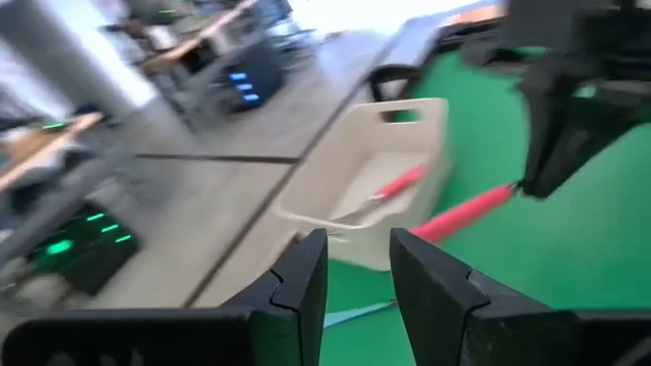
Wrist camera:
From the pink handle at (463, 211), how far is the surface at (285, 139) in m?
Approx. 2.48 meters
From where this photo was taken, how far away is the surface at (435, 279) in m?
Approx. 0.07 meters
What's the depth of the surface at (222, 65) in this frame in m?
Approx. 3.20 meters
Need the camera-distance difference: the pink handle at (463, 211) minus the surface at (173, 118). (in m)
Approx. -4.17 meters
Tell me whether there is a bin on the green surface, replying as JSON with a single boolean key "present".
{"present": true}
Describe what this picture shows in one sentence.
A black gripper faces a green tabletop where a whitish bin holds a red-handled utensil, while another black robotic gripper at the right holds a pinkish-red handle, with a blurry workspace in the background.
